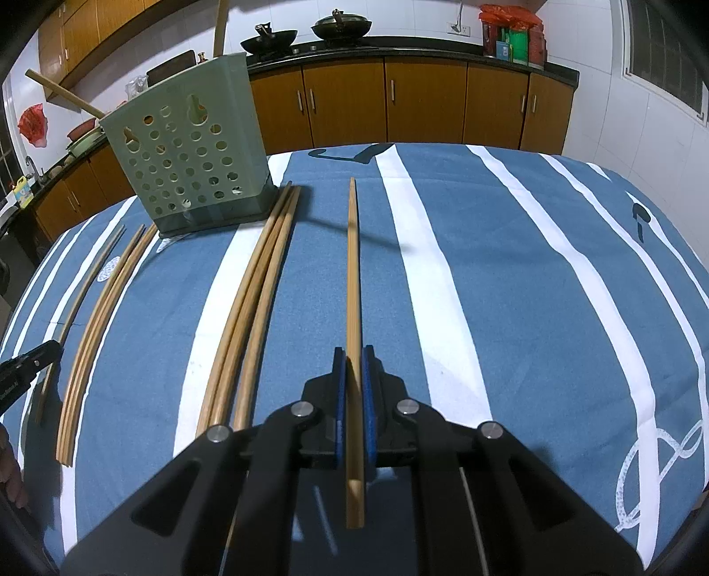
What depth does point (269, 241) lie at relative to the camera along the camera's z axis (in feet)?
0.628

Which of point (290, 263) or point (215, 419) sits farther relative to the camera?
point (290, 263)

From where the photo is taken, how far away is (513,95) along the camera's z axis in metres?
0.975

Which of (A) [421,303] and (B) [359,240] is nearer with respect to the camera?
(A) [421,303]

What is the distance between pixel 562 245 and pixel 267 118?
53.40 inches

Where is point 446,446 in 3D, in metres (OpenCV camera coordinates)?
(0.025, 0.042, 0.061)

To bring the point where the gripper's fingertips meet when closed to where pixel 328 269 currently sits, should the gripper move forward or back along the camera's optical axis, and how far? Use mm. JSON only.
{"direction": "forward", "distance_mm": 45}

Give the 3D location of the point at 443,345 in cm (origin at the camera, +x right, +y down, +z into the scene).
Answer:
(4.6, 2.9, 13.3)

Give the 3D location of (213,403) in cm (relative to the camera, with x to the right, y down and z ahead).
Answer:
(-7.1, 5.8, 11.6)

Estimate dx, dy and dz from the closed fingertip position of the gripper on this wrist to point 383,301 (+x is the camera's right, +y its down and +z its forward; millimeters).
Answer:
(16, -29, 26)

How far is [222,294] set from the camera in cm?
16.9

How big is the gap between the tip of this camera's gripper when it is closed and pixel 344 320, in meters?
0.028

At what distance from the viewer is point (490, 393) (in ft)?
0.370

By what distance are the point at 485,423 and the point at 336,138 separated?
1.410 m

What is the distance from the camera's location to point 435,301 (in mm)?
151

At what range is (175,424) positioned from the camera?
11.1 cm

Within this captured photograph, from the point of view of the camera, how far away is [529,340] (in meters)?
0.128

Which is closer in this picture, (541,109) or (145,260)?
(145,260)

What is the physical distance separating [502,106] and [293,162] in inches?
55.07

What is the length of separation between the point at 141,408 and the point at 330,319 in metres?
0.132

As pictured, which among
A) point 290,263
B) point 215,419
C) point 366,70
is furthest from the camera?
point 366,70

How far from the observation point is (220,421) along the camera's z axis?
11.0 cm

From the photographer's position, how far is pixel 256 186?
0.202 meters

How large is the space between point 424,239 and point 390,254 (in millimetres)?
29

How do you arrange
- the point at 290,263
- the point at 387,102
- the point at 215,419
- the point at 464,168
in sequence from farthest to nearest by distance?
the point at 387,102, the point at 464,168, the point at 290,263, the point at 215,419

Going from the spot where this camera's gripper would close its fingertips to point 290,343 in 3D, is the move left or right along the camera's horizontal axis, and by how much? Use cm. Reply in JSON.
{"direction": "left", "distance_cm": 3.5}

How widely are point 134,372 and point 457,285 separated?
8.57 inches
